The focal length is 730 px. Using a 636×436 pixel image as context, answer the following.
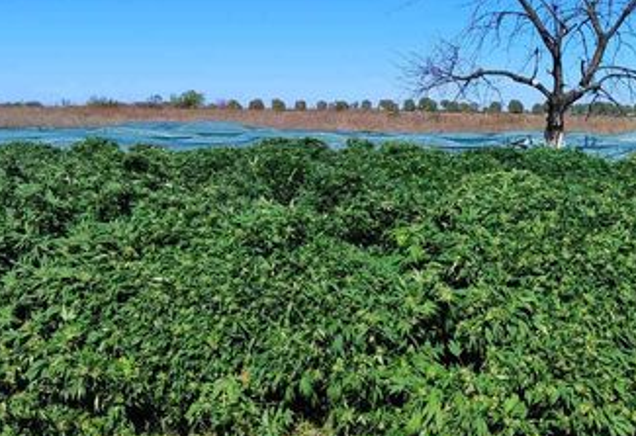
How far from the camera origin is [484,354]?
2.91 metres

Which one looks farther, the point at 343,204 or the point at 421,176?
the point at 421,176

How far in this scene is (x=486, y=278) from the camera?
9.84ft

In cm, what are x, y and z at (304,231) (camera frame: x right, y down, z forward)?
(-6, 6, 347)

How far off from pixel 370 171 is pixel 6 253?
249cm

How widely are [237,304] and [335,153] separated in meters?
3.51

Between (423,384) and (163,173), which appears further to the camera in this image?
(163,173)

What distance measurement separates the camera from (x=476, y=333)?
2872 mm

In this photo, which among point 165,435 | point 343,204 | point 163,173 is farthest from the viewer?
point 163,173

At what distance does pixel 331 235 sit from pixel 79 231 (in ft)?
4.16

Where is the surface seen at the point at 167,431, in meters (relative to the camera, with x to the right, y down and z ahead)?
(-0.66, 0.93, 3.36)

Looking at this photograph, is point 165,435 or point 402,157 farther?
point 402,157

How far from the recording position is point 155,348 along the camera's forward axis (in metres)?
3.15

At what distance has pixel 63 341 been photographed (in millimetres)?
3212

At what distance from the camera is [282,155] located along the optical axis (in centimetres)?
557

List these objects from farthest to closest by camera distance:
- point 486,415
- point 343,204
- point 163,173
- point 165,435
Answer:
point 163,173
point 343,204
point 165,435
point 486,415

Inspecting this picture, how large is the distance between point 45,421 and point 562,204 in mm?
2502

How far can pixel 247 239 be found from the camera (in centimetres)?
336

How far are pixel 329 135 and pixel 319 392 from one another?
678 centimetres

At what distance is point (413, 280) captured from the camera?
308cm

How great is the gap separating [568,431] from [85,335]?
78.5 inches

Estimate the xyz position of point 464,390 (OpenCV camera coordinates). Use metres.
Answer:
(0.55, 0.64, 2.82)

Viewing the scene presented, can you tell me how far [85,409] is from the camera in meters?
3.26
